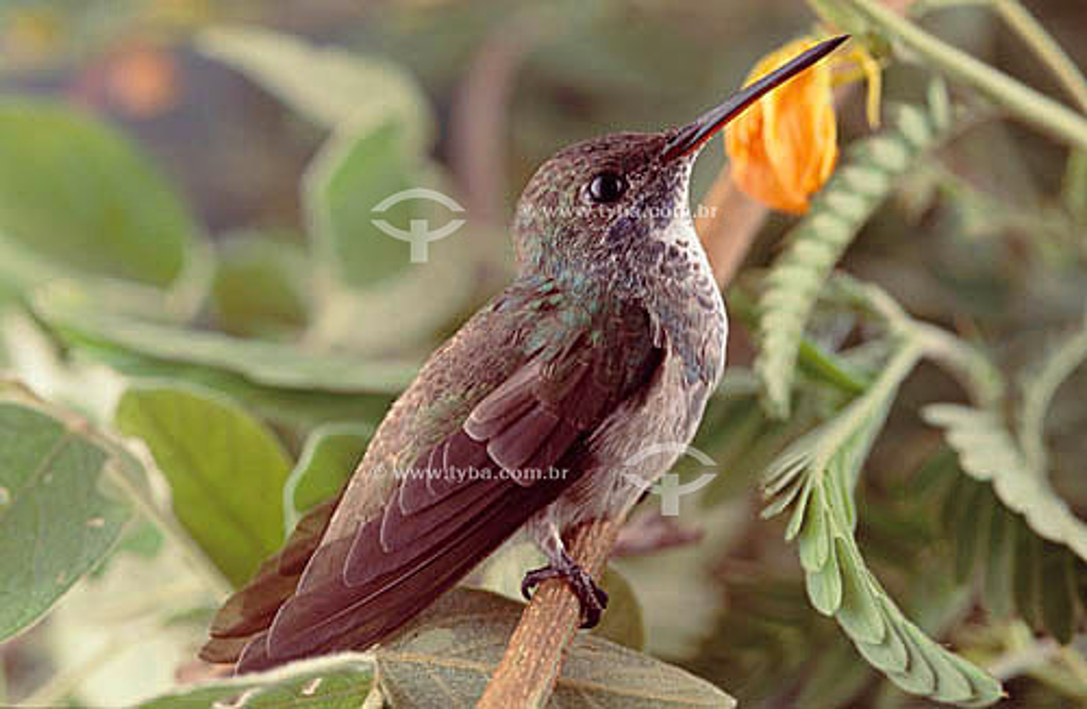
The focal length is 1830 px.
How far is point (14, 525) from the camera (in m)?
0.195
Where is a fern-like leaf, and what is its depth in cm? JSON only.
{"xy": [833, 240], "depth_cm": 20.3}
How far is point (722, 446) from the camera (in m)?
0.232
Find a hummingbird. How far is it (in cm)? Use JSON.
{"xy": [522, 407], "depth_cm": 16.7}
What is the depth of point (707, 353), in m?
0.174
